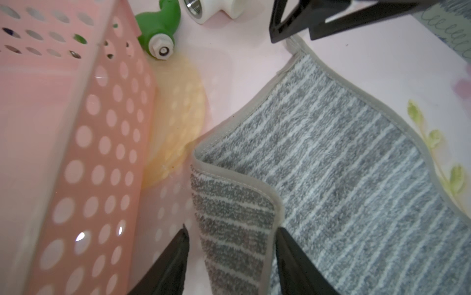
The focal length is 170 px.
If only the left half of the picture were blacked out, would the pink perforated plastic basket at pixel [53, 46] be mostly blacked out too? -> yes
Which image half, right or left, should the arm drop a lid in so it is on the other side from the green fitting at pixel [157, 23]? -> right
